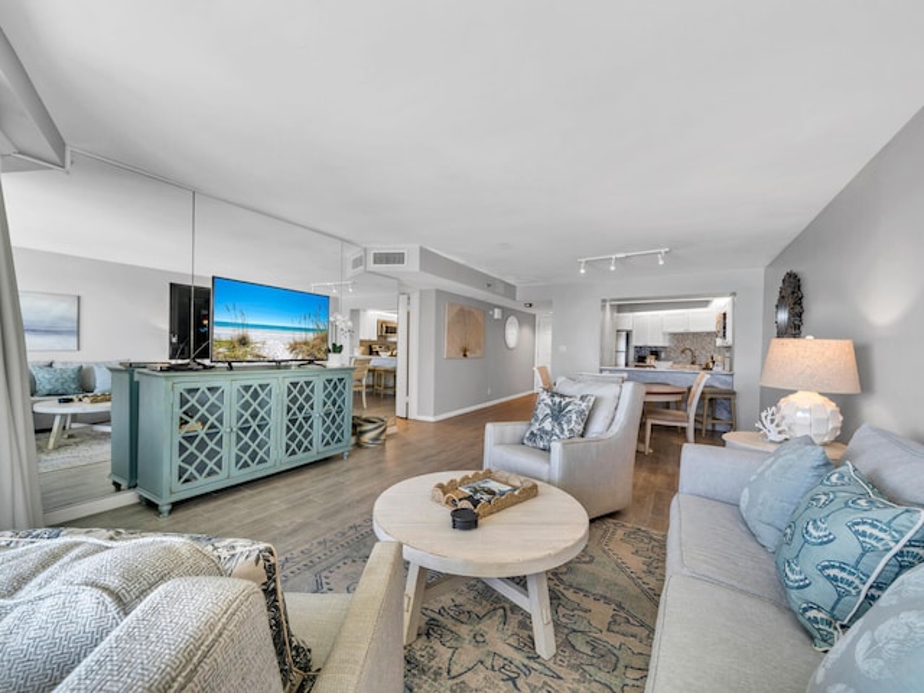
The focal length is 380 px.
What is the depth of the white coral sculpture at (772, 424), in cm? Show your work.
Opposite edges: (766, 407), (782, 442)
Real span ~ 22.6 cm
Span in the image = sqrt((782 - 766)**2 + (442 - 407)**2) = 38 px
Distance from the camera = focal length * real span / span in the image = 380 * 22.6 / 38 = 226.0 cm
